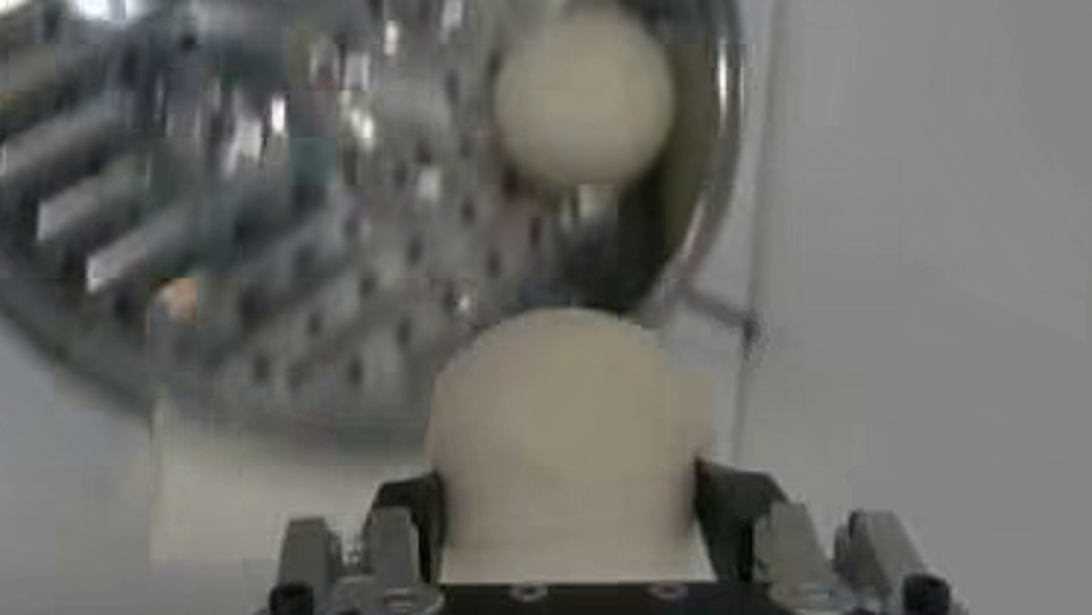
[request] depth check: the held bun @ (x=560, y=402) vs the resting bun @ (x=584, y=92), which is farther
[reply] resting bun
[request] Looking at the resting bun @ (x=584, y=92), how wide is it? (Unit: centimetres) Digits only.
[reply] 7.2
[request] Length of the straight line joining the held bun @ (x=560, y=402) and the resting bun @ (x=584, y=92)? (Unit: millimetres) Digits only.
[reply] 191
